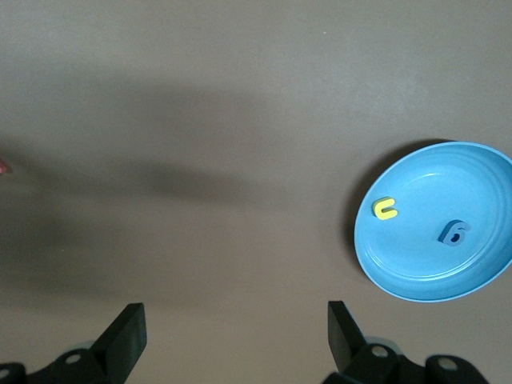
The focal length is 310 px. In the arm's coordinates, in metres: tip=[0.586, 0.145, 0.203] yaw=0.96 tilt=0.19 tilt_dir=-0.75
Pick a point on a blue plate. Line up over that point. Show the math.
Blue plate: pixel (445, 246)
Spot straight below the gripper: (251, 191)
Error right in the picture ≈ 0.235 m
Error up in the picture ≈ -0.070 m
Picture right, in the arm's axes = (cos(yaw), sin(yaw)) = (cos(0.96), sin(0.96)) = (0.574, 0.819)
Picture up, in the arm's axes = (-sin(yaw), cos(yaw)) = (-0.819, 0.574)
Move = error right × picture right + error up × picture up = 0.235 × (0.574, 0.819) + (-0.070) × (-0.819, 0.574) = (0.192, 0.152) m
Target = tip + move = (0.586, 0.145) + (0.192, 0.152) = (0.778, 0.297) m
Length of the move = √(0.192² + 0.152²) = 0.245 m
Lined up before the move (within 0.02 m)? 0.245 ≥ 0.02, so no
